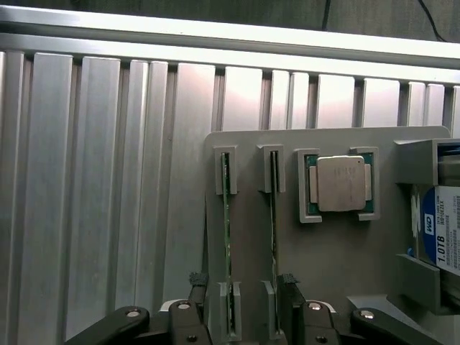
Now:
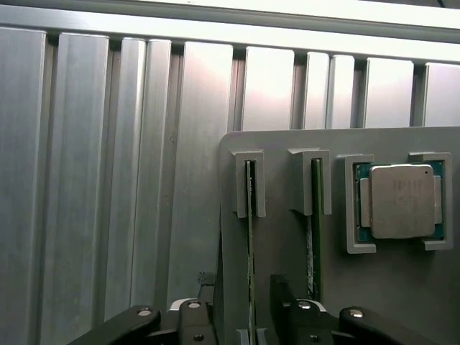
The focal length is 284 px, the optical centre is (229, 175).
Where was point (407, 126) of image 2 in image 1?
[348, 126]
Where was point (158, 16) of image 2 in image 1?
[157, 43]
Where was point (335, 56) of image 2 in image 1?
[294, 73]
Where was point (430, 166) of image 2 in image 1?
[362, 157]
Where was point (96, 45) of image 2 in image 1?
[110, 66]
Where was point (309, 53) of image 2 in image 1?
[274, 71]
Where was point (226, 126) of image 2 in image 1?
[210, 128]
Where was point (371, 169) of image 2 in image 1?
[318, 159]
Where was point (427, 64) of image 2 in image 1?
[365, 79]
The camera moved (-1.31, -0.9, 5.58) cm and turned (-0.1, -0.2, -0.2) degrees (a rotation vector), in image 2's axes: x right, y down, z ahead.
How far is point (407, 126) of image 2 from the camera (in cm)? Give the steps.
Same point in image 1: (348, 126)
Lens distortion: small
Corrected for the turn = (348, 126) rotated by (0.1, 0.2, 0.2) degrees = (349, 126)
Shift in x = 349 - 407 = -58 px
Pixels from centre = 349 - 229 = 120 px
Depth = (focal length * move right - pixels from centre * move ahead) / shift = (284 * (-1.31) - 120 * 5.58) / (-58) = (-372.04 - 669.6) / (-58) = -1041.64 / (-58) = 18.0 cm
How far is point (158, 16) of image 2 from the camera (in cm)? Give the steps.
Same point in image 1: (157, 43)
Lens distortion: small
Corrected for the turn = (157, 43) rotated by (0.1, 0.2, 0.2) degrees = (158, 42)
Shift in y = 42 - 16 = 26 px
Pixels from centre = 42 - 175 = -133 px
Depth = (focal length * move down - pixels from centre * move ahead) / shift = (284 * (-0.9) - (-133) * 5.58) / 26 = (-255.6 - (-742.14)) / 26 = 486.54 / 26 = 18.7 cm
